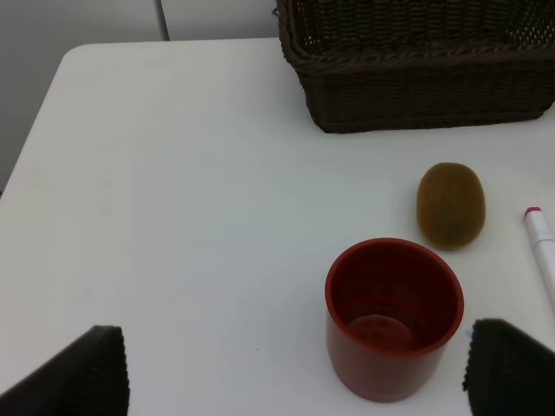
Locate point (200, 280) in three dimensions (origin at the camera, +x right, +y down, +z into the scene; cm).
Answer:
(-6.9, 5.8, 44.2)

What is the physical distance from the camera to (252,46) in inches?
26.10

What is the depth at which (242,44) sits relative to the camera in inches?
26.25

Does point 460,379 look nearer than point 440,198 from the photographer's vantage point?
Yes

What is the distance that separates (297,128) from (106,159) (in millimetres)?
200

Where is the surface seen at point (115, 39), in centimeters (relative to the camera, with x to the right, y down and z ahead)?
(-21.6, -22.3, 68.8)

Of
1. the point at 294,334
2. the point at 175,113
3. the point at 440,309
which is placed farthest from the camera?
the point at 175,113

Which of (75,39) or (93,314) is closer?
(93,314)

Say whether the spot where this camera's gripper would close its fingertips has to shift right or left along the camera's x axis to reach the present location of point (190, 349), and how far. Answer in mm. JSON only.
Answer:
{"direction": "left", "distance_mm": 74}

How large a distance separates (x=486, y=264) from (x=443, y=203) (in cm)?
6.2

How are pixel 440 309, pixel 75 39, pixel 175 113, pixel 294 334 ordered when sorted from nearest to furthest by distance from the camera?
pixel 440 309 < pixel 294 334 < pixel 175 113 < pixel 75 39

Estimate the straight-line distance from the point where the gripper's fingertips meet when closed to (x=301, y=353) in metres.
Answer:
0.285

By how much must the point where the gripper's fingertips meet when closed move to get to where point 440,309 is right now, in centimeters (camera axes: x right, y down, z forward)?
(10.1, 3.5, 22.7)

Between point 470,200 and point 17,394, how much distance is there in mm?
406

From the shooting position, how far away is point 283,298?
42.9 centimetres

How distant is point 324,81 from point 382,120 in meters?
0.089

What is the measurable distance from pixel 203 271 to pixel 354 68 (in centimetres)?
21.8

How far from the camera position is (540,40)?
0.577m

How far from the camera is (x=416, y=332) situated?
1.270 feet

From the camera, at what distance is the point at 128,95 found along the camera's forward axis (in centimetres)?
60.5

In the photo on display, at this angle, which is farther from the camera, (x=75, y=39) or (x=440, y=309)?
(x=75, y=39)

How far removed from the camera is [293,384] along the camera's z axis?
0.383 metres

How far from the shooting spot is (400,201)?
492 millimetres

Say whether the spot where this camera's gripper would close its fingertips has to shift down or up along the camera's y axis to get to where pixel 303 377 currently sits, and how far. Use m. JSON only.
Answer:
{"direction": "down", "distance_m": 0.091}

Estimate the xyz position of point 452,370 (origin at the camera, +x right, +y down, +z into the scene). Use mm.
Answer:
(122, 115, 382)

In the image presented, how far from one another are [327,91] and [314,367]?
24.9cm

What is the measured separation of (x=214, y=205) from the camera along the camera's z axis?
496 millimetres
